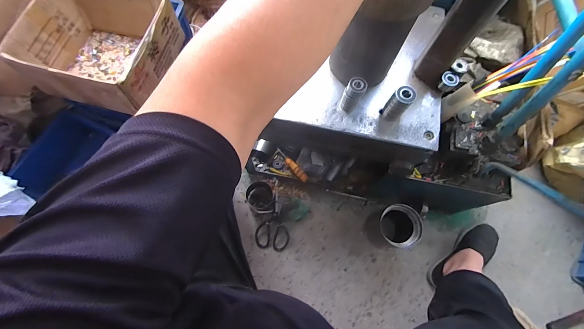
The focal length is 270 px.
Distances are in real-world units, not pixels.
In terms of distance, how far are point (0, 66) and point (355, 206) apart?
3.417ft

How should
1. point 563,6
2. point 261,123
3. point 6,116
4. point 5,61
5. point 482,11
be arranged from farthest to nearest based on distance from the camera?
point 6,116
point 5,61
point 563,6
point 482,11
point 261,123

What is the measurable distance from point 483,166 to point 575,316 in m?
0.700

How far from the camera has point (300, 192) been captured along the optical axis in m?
0.965

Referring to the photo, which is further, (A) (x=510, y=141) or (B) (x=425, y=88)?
(A) (x=510, y=141)

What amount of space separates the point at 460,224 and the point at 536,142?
43.8cm

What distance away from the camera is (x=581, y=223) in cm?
94.0

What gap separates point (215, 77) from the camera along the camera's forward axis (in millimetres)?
182

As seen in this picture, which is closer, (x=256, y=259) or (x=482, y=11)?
(x=482, y=11)

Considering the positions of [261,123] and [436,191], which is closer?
[261,123]

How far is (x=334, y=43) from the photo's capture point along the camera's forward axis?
0.245 meters

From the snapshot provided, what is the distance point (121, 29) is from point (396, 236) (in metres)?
1.079

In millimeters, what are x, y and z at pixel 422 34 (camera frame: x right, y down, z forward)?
(303, -302, 632)

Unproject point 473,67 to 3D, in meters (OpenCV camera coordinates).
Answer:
(0.454, -0.243, 0.683)

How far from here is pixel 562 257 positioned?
3.056ft

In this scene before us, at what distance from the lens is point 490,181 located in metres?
0.731

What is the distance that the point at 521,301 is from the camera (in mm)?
893

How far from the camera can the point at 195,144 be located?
0.579 ft

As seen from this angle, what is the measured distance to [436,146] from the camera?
548 millimetres

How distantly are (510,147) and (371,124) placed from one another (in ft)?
1.187

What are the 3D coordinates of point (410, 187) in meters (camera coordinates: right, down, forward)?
(0.397, 0.078, 0.913)

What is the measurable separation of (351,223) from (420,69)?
54.5 cm

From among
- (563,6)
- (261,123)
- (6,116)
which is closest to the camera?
(261,123)
